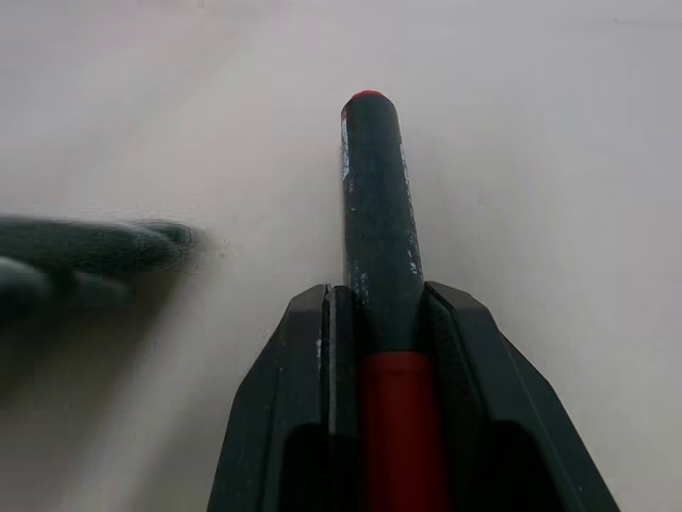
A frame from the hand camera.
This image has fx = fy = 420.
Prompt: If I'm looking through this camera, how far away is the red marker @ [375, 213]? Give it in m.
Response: 0.10 meters

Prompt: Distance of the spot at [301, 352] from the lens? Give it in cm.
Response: 7 centimeters

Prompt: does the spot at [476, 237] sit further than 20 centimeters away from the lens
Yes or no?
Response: no

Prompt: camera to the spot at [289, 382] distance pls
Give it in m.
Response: 0.06 meters

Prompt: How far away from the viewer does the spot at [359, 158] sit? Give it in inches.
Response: 4 inches

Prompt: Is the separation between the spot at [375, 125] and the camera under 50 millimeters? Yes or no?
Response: no

